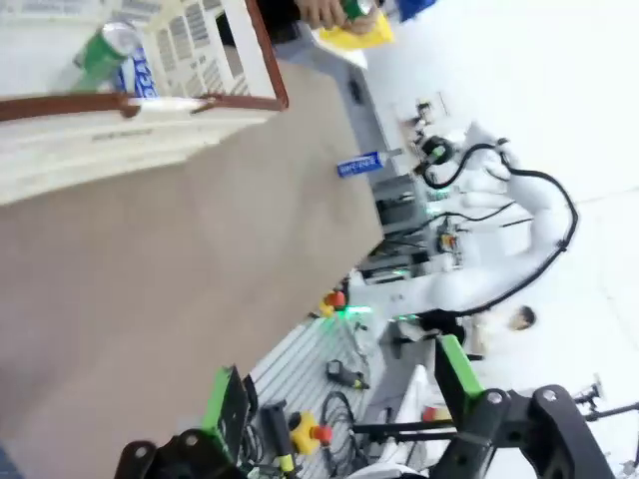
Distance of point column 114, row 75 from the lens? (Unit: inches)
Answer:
Around 15.8 inches
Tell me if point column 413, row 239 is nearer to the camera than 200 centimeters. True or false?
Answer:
False
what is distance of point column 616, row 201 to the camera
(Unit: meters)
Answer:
Around 3.196 meters
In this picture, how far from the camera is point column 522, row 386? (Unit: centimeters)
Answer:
Around 290.0 centimeters
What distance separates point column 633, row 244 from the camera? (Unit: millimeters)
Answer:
Around 3195 millimeters
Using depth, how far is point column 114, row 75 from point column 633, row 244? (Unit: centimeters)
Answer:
Around 494.3 centimeters
